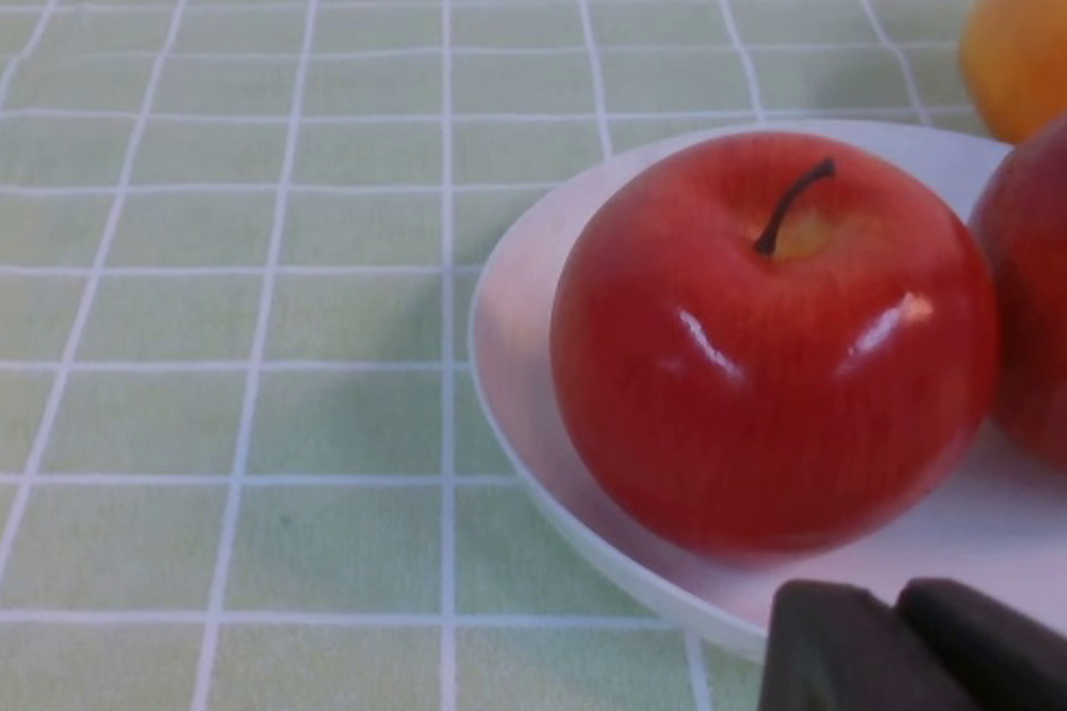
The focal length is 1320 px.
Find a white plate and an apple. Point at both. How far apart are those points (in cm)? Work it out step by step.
White plate: at (993, 530), depth ~ 27.7 cm
Apple: at (775, 337), depth ~ 22.5 cm
Difference in the image plane ~ 7.2 cm
Depth difference = 27.7 - 22.5 = 5.2 cm
Total distance = sqrt(difference in the image plane**2 + depth difference**2) = sqrt(7.2**2 + 5.2**2) = 8.9 cm
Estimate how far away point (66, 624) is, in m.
0.271
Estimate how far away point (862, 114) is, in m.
0.407
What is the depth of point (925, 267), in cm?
23.0
